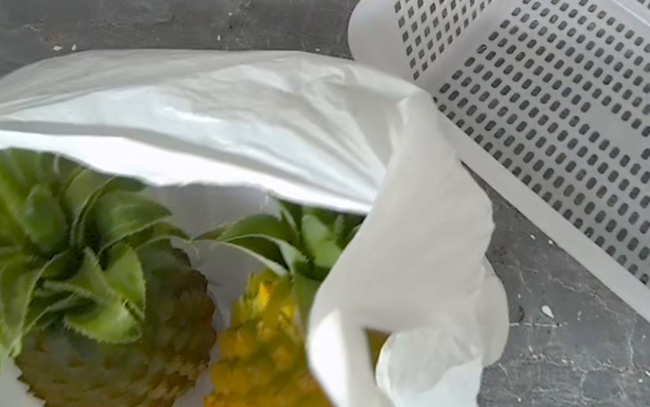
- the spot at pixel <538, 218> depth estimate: 0.301 metres
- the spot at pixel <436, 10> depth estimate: 0.393 metres
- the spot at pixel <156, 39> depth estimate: 0.501 metres
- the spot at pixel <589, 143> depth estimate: 0.402 metres
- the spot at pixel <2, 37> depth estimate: 0.530 metres
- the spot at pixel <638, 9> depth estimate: 0.417 metres
